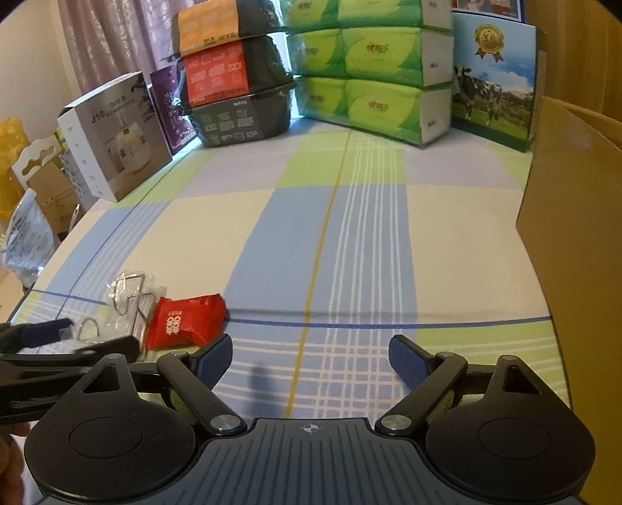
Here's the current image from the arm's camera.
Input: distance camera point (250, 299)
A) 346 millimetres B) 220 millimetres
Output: B
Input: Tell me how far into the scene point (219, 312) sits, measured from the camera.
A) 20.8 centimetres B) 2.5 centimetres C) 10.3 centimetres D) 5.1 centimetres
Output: A
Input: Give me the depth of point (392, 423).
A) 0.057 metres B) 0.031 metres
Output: A
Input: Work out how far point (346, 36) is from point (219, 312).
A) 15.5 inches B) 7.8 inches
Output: A
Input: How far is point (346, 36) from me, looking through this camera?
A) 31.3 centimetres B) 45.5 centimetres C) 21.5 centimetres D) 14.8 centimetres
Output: A
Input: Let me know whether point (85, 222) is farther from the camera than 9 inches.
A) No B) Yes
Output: B
